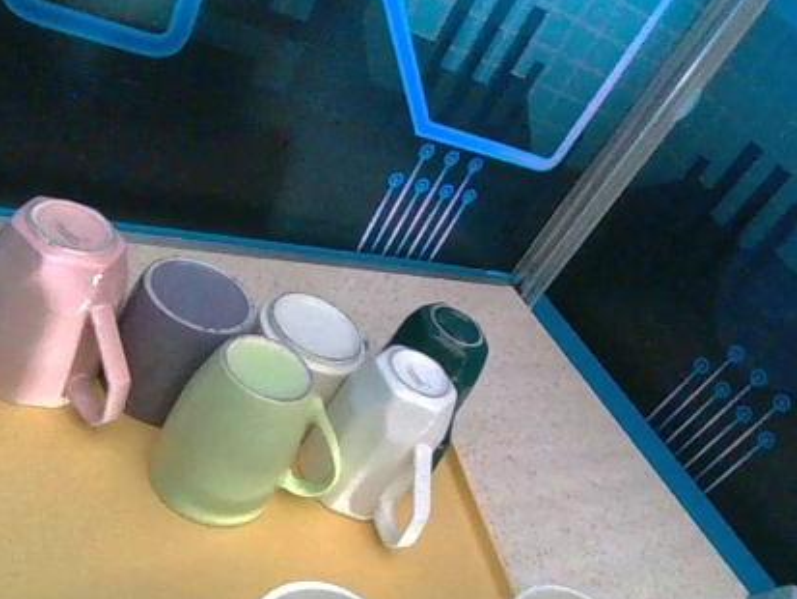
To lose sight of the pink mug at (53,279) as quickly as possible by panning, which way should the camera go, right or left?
right
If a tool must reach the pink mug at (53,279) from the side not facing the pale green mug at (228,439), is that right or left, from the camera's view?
left
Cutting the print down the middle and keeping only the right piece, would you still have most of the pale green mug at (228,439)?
no
